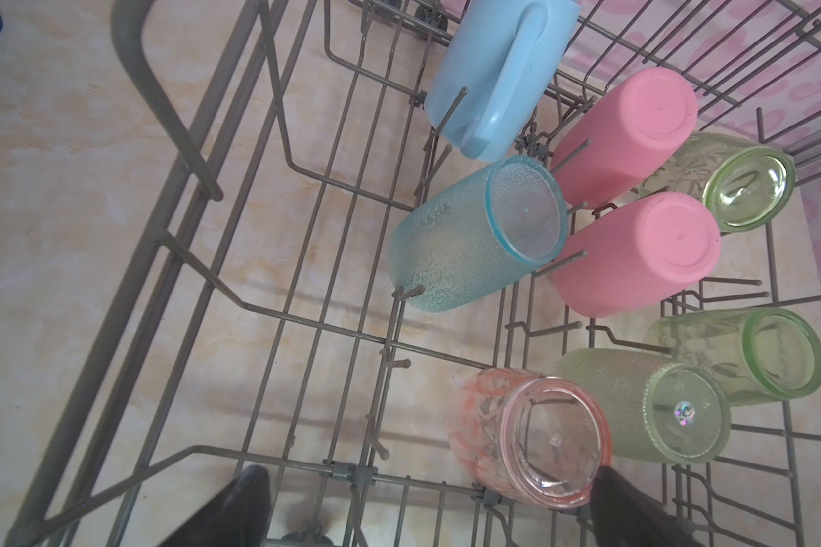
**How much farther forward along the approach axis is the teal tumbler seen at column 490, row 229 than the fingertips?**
103mm

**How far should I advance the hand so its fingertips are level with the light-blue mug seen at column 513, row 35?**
194mm

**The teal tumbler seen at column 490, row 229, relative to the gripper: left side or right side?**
right

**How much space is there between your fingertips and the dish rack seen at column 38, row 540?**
107mm

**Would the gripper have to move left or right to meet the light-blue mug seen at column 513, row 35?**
right

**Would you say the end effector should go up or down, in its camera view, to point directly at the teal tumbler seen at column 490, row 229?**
up

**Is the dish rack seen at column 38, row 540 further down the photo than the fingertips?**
yes

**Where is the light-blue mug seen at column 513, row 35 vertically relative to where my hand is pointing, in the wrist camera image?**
132mm up

